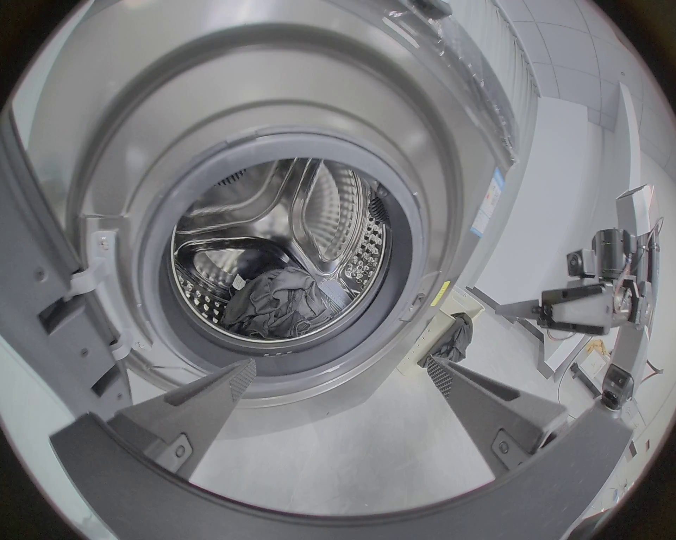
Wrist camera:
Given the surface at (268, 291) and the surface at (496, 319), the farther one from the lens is the surface at (496, 319).
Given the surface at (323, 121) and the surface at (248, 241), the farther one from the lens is the surface at (248, 241).
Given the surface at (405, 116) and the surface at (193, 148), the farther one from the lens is the surface at (405, 116).
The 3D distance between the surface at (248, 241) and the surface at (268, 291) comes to 141 mm.
